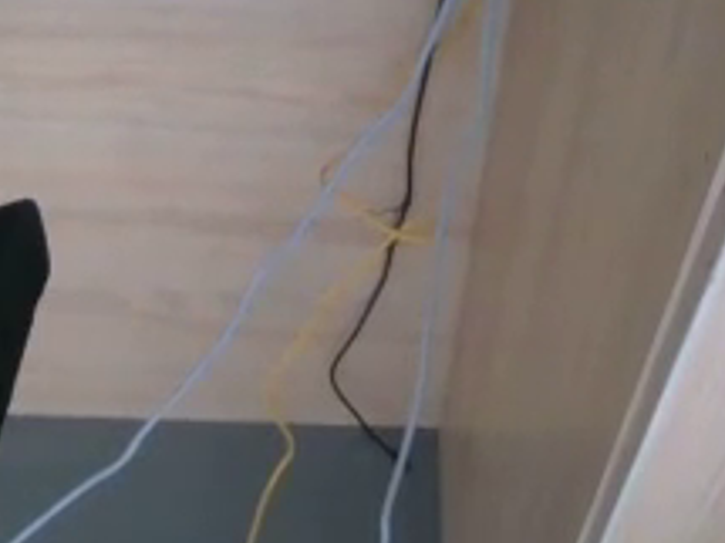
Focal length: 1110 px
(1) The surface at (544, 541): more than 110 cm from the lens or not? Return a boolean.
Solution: False
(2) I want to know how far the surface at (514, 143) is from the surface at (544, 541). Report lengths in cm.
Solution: 29.9 cm
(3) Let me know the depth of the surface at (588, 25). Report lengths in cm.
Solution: 60.0 cm
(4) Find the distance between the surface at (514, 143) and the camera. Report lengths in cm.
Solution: 81.1 cm
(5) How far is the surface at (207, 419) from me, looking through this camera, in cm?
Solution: 127.1 cm
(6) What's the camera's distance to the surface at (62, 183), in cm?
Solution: 103.1 cm
